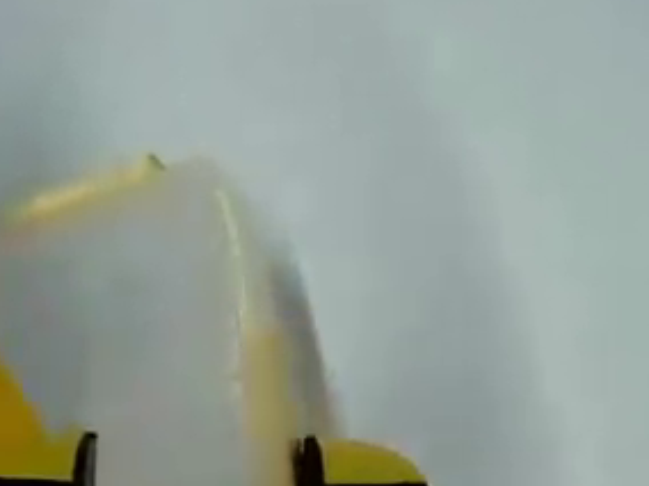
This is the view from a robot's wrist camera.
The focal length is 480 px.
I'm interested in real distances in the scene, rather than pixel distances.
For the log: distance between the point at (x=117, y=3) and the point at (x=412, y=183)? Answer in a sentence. The distance of the point at (x=117, y=3) from the point at (x=412, y=183) is about 228 millimeters.
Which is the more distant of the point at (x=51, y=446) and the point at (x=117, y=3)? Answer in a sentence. Of the point at (x=51, y=446) and the point at (x=117, y=3), the more distant from the viewpoint is the point at (x=117, y=3).
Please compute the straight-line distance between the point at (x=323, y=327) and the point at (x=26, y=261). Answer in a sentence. Measured in 3D, the distance from the point at (x=323, y=327) to the point at (x=26, y=261) is 159 millimeters.
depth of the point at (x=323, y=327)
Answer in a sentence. The estimated depth of the point at (x=323, y=327) from the camera is 191 millimeters.
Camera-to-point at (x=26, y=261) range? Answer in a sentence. The distance from the camera to the point at (x=26, y=261) is 220 millimeters.
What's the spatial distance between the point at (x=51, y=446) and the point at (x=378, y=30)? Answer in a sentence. The distance separating the point at (x=51, y=446) and the point at (x=378, y=30) is roughly 226 millimeters.
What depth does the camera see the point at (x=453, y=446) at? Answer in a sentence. The depth of the point at (x=453, y=446) is 169 millimeters.
